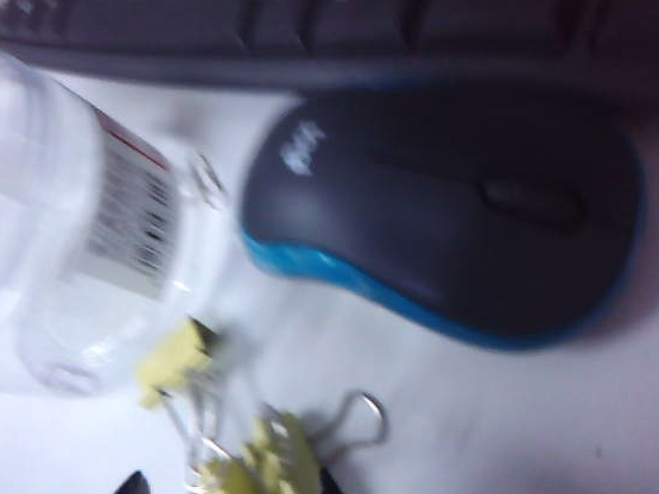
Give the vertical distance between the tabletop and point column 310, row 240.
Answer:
approx. 3.3 centimeters
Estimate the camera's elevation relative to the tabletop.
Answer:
approx. 13.0 centimeters
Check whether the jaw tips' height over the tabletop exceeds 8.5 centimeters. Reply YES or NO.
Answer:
NO
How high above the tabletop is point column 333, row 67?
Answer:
approx. 1.6 centimeters
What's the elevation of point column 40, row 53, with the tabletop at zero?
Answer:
approx. 1.6 centimeters
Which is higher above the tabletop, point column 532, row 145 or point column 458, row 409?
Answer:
point column 532, row 145
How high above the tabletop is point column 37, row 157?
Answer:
approx. 6.2 centimeters
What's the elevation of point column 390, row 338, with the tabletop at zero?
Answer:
approx. 0.0 centimeters
